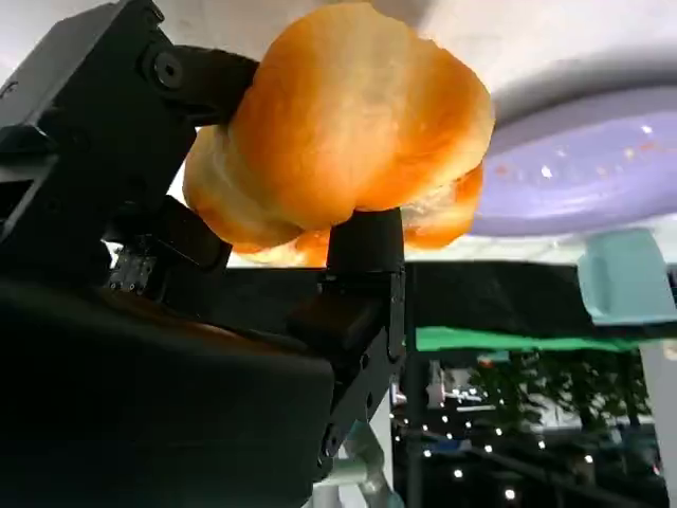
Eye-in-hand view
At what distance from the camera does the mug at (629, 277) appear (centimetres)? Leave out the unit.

42.4

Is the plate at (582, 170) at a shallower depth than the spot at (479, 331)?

yep

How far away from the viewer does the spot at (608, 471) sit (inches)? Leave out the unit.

146.5

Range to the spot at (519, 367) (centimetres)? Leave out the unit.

394.0

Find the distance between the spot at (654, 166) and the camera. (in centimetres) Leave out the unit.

26.3

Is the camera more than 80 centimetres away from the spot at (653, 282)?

nope

